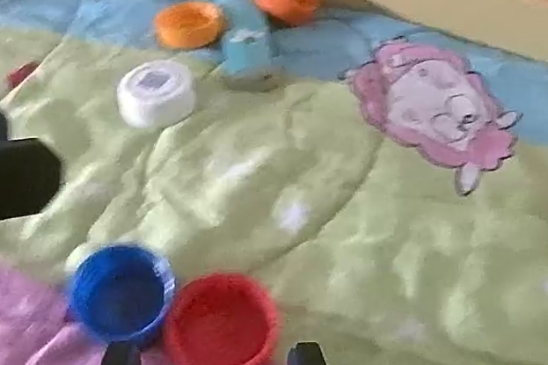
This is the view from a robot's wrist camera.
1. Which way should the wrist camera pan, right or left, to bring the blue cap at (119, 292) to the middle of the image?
left
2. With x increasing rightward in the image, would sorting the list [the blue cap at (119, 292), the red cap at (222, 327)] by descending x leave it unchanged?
no
